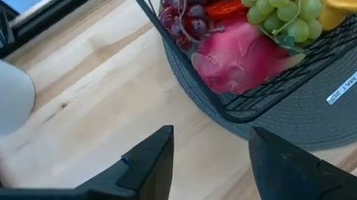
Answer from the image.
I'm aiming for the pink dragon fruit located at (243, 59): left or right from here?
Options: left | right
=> right
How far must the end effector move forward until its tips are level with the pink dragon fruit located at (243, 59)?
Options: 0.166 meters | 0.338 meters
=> 0.166 meters
